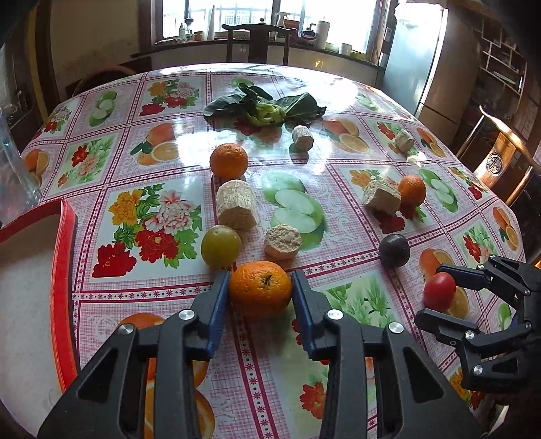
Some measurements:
**Sweeping a vertical line from the image's left edge toward its right, would it reach the dark fruit at x=393, y=247 before the green fruit at x=220, y=242?**
No.

**Should a person facing the camera turn right to look at the dark fruit at x=393, y=247?**
No.

